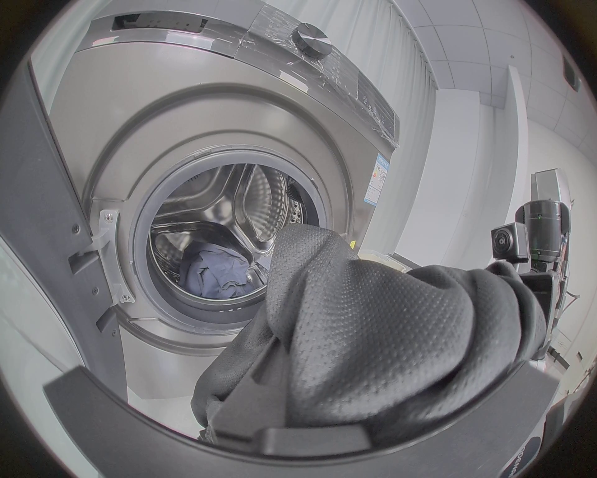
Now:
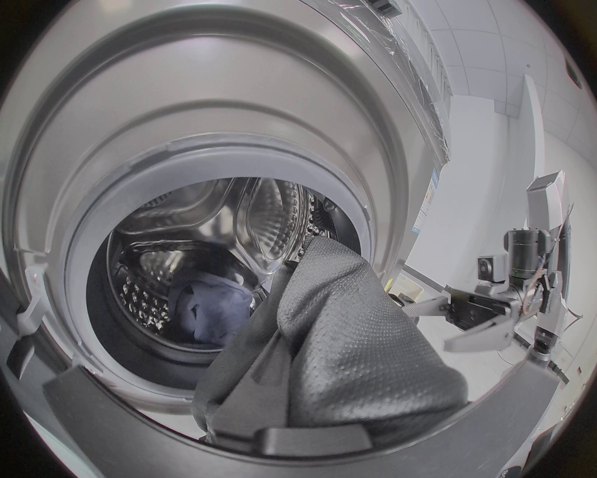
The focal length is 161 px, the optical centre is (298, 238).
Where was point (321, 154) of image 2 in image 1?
[281, 151]
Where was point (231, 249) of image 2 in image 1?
[231, 229]
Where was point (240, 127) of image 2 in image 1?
[241, 142]
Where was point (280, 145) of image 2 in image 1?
[259, 149]
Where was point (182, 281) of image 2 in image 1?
[192, 254]
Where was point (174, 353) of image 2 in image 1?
[188, 298]
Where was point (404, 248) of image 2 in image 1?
[360, 215]
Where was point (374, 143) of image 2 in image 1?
[315, 142]
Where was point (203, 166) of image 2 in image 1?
[226, 158]
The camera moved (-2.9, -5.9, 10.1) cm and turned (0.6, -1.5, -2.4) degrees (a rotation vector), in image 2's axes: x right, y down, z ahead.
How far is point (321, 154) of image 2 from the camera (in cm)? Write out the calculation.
Same point in image 1: (281, 151)
Lens distortion: too large to triangulate
Estimated depth ≈ 10.4 cm
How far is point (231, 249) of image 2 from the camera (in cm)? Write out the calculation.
Same point in image 1: (231, 229)
Lens distortion: small
With the camera's turn undone = (231, 229) rotated by (-0.6, 1.5, 2.4) degrees = (236, 228)
Disparity in y = 228 - 249 = -21 px
Pixels from centre = 228 - 238 = -10 px
Depth = (focal length * move down - pixels from centre * move ahead) / disparity = (161 * (-5.9) - (-10) * 10.1) / (-21) = (-949.9 - (-101)) / (-21) = -848.9 / (-21) = 40.4 cm
